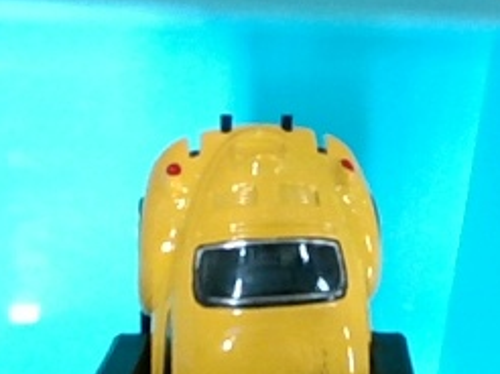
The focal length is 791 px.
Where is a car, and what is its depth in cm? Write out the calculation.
Location: (259, 344)
Endpoints: (149, 337), (372, 337)
Apparent span = 372 - 149 = 223 px
True span ≈ 3.8 cm
Depth = focal length × true span / apparent span = 791 × 3.8 / 223 = 13.5 cm
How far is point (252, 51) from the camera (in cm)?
31.6
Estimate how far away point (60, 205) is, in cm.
32.1
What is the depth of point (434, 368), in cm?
38.8
